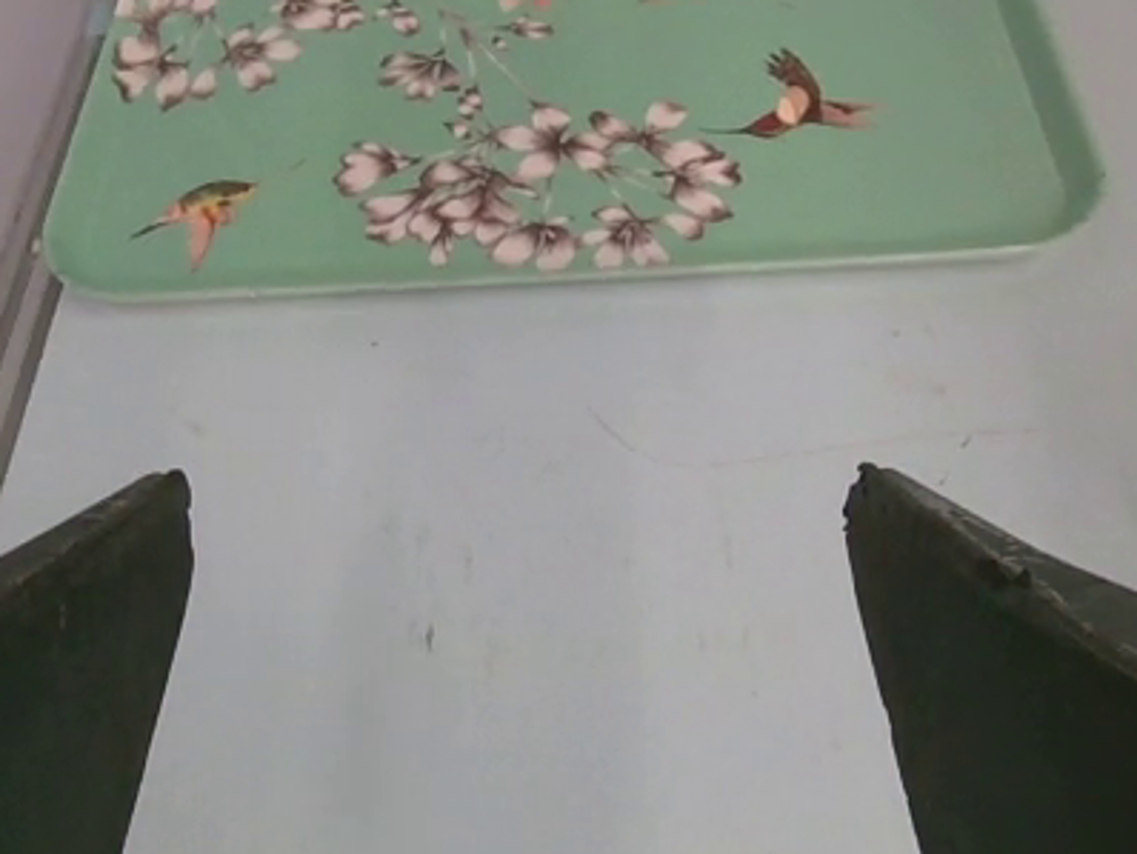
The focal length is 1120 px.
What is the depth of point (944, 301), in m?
0.440
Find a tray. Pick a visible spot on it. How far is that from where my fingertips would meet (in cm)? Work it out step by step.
Where the fingertips would meet: pixel (518, 501), depth ≈ 14.9 cm
Tray: pixel (735, 47), depth ≈ 52.7 cm
Ahead = object depth − fingertip depth = 52.7 − 14.9 = 37.8 cm
Right of the fingertips ≈ 9.8 cm
Down from the fingertips ≈ -17.0 cm
Total distance = √(ahead² + right² + down²) = √(37.8² + 9.8² + (-17.0)²) = 42.6 cm
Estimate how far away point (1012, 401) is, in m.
0.413
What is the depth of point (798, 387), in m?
0.424
